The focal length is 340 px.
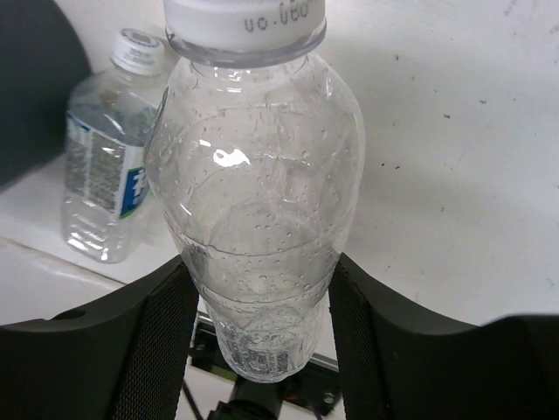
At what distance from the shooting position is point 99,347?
0.06 meters

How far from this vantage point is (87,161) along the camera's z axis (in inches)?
9.66

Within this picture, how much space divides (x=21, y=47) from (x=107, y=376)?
245 mm

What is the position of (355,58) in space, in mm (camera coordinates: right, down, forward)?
(50, -103, 223)

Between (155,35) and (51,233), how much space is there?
11.31 inches

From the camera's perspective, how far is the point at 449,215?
0.881 feet

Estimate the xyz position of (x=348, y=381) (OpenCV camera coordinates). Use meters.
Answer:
(0.020, 0.050, 0.101)

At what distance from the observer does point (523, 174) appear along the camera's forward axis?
23.8 cm

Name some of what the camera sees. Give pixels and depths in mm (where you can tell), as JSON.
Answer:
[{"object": "clear unlabelled bottle", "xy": [258, 192]}, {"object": "grey-label bottle", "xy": [109, 166], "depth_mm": 242}]

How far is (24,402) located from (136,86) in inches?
8.61

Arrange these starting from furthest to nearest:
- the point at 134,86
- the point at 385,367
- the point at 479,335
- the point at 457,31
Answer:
the point at 134,86, the point at 457,31, the point at 385,367, the point at 479,335

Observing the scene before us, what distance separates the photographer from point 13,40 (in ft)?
0.70

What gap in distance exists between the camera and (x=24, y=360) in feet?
0.16

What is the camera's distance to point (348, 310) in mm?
97

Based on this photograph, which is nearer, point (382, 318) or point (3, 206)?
point (382, 318)

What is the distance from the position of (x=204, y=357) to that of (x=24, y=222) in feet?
0.93

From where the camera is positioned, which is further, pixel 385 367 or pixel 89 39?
pixel 89 39

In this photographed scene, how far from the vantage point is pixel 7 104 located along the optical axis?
209mm
